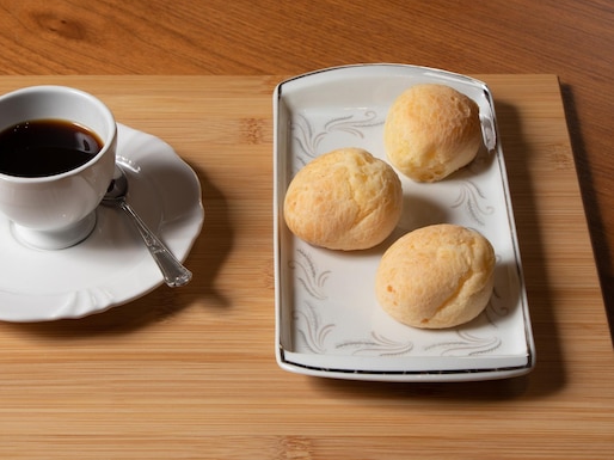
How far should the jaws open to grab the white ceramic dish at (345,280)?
11.2 cm
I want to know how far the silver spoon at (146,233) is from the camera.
The silver spoon at (146,233) sits about 65.7 cm away.
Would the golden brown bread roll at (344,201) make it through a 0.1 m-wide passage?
Yes
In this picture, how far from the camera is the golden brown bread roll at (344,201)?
65.1 cm from the camera.
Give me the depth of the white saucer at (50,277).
Somewhere near 64.8 cm.
